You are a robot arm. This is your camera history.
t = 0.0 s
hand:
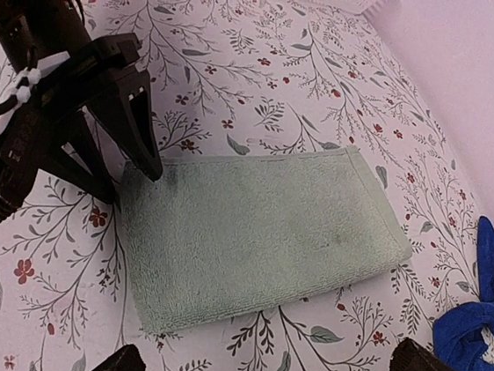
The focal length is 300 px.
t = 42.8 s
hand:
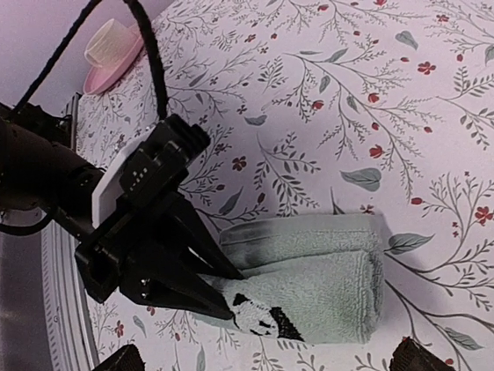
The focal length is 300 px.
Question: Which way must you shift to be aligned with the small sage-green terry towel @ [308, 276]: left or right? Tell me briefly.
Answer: Confirmed: right.

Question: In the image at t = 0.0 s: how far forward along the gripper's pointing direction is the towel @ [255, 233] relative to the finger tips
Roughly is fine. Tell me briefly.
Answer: Approx. 6 in.

